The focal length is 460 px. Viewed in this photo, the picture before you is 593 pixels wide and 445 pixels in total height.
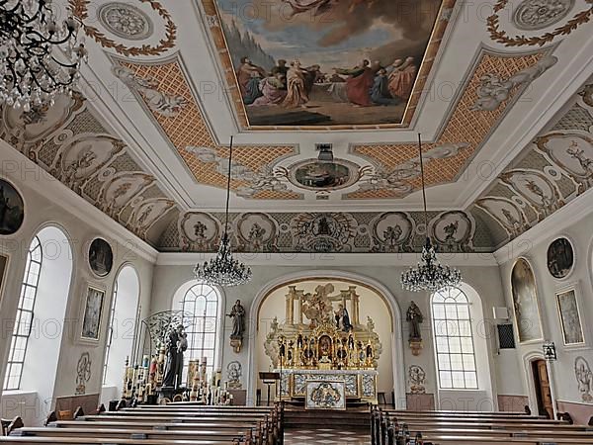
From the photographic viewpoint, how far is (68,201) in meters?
9.72

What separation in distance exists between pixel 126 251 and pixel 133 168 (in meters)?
2.93

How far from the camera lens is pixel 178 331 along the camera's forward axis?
12891 mm

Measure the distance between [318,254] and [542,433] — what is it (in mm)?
9259

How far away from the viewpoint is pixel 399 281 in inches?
570

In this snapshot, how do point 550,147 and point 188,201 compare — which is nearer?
point 550,147

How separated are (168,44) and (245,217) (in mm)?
8136

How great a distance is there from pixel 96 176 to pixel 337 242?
7.64 m

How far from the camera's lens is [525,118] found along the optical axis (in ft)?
28.7

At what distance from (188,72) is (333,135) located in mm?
3430

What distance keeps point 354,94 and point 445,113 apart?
1.94 m

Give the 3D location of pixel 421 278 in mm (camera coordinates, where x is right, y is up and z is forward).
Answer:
(2611, -1166, 9562)

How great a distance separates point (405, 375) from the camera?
44.9 feet

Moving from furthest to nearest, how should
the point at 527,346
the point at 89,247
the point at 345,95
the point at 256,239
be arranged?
1. the point at 256,239
2. the point at 527,346
3. the point at 89,247
4. the point at 345,95

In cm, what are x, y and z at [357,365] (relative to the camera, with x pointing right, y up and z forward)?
(223, -523, 1678)

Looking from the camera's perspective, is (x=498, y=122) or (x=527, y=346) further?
(x=527, y=346)

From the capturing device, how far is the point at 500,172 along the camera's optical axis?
36.0ft

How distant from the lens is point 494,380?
13500mm

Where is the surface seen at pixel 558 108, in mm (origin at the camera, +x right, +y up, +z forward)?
(4629, 2014, 8078)

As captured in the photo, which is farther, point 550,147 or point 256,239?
point 256,239

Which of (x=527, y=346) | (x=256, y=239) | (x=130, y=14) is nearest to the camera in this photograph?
(x=130, y=14)

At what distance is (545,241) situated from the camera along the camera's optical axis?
37.8 feet

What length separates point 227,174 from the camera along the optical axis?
471 inches
